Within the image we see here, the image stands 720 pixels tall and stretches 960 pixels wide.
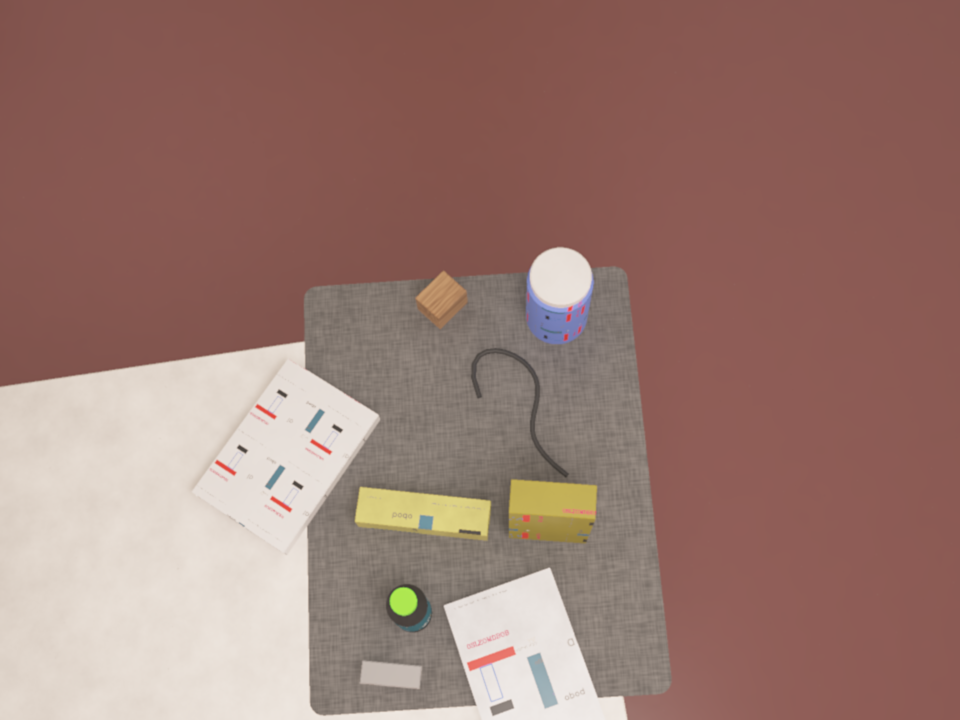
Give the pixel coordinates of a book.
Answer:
(286, 456)

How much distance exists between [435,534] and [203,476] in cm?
30.9

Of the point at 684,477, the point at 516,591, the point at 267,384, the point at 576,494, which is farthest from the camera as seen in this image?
the point at 684,477

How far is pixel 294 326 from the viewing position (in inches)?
97.61

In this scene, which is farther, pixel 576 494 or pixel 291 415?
pixel 291 415

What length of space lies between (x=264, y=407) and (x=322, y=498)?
14.5 centimetres

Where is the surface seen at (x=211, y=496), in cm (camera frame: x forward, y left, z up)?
(145.3, 34.5, -17.5)

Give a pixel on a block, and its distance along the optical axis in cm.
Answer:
(441,299), 150.5 cm

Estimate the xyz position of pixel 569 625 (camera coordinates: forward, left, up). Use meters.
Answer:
(1.399, -0.111, -0.328)

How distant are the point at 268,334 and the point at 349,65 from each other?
27.23 inches

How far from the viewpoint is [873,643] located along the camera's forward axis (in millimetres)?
2238

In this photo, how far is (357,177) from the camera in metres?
2.589

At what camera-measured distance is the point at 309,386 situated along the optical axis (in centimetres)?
149.6

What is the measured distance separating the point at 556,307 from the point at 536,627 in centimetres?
39.6

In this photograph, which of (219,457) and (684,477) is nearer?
(219,457)

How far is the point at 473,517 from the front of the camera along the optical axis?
4.654ft

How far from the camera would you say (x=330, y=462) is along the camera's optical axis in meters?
1.463

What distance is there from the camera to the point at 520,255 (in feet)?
8.260

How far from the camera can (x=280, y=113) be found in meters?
2.646
